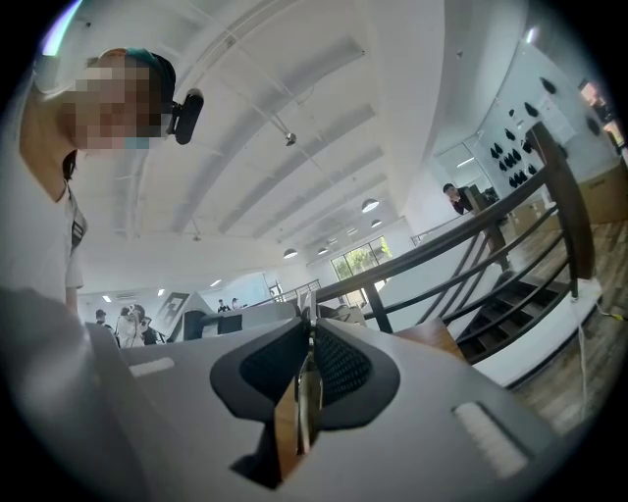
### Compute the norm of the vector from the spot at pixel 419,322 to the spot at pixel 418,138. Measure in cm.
About 272.0 cm

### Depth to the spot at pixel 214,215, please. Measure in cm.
About 375.2 cm

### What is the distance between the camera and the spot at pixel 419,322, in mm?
About 1574 mm

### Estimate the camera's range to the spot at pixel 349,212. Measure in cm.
About 587.1 cm

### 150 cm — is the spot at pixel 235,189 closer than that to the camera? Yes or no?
No

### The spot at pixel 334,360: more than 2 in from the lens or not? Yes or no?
Yes

